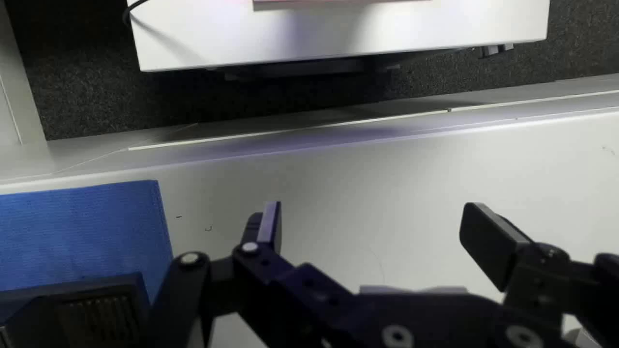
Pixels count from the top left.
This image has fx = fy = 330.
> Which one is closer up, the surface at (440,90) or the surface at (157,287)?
The surface at (157,287).
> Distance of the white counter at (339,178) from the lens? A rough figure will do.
379mm.
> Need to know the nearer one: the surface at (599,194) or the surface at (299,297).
The surface at (299,297).
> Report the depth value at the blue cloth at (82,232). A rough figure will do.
382mm.
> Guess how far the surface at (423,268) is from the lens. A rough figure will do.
405mm.
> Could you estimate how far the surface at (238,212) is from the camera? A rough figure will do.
384mm.
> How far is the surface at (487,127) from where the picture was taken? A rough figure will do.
375mm.
